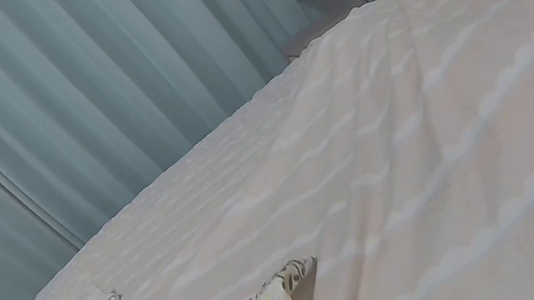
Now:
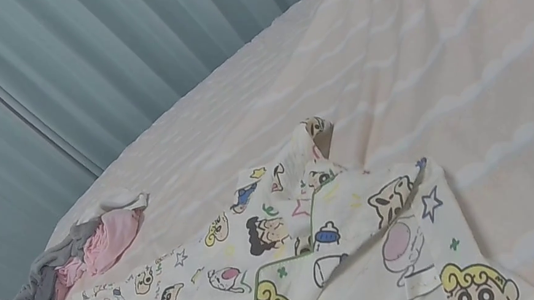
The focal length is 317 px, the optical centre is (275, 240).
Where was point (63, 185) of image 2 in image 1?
[42, 251]
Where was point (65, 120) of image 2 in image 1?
[44, 191]
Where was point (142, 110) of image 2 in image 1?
[122, 181]
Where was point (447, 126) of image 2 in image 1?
[456, 294]
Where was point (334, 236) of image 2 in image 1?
out of view
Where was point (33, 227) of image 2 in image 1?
[12, 296]
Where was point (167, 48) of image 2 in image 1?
[148, 120]
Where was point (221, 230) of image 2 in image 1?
out of view
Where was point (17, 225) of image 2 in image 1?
out of view
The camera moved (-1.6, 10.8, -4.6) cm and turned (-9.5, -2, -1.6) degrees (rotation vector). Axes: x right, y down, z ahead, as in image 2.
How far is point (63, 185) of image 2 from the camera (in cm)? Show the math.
Match in image 1: (42, 251)
Lens distortion: too large to triangulate
Estimated depth ≈ 155.8 cm
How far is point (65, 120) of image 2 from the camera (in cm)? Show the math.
Match in image 1: (44, 191)
Lens distortion: too large to triangulate
Estimated depth ≈ 133.9 cm
